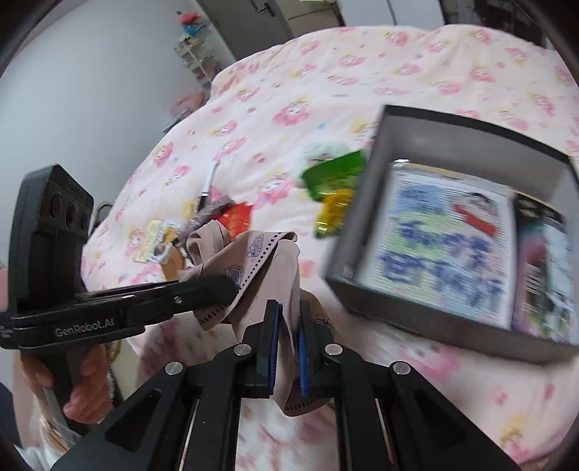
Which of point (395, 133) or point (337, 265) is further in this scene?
point (395, 133)

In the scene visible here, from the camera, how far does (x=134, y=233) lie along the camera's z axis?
0.467m

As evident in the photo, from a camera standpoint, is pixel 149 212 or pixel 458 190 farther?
pixel 149 212

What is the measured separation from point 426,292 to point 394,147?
0.201 m

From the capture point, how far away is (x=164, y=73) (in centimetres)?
148.1

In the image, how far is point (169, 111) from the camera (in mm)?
1710

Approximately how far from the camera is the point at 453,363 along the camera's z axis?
15.3 centimetres

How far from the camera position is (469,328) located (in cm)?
10.8

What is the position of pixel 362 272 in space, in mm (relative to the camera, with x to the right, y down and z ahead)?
(75, 25, 212)

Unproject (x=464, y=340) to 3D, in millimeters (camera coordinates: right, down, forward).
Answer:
(154, 80, 135)

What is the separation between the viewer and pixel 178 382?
5.4 centimetres

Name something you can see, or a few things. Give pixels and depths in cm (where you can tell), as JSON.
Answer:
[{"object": "printed packet", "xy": [442, 250], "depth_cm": 18.4}, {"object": "dark box", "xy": [416, 315], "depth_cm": 13.7}, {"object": "black carton", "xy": [539, 268]}]

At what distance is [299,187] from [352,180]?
85 millimetres

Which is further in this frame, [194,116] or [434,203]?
[194,116]

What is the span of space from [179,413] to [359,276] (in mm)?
196

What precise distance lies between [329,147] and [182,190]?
1.083ft

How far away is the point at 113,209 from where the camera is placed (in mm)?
642

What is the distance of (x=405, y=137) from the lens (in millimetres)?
243
